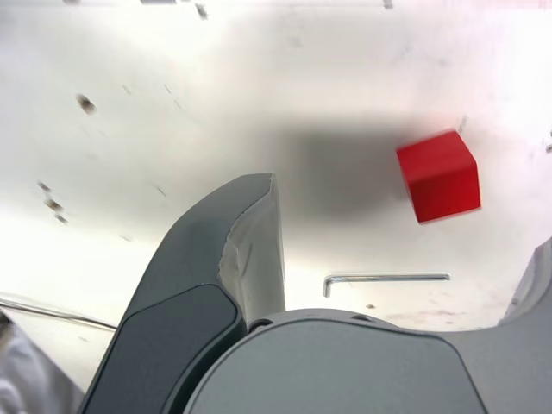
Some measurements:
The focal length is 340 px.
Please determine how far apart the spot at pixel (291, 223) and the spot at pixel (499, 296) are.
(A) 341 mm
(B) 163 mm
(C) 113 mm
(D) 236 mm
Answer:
(D) 236 mm
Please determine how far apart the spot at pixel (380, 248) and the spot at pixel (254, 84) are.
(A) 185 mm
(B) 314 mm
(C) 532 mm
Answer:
(A) 185 mm
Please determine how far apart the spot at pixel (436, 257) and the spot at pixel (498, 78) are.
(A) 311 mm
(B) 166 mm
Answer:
(B) 166 mm
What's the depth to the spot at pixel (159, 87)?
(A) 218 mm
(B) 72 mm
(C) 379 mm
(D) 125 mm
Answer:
(A) 218 mm
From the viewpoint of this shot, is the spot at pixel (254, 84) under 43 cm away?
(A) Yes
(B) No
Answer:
(A) Yes
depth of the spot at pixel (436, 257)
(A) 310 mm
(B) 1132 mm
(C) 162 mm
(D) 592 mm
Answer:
(A) 310 mm
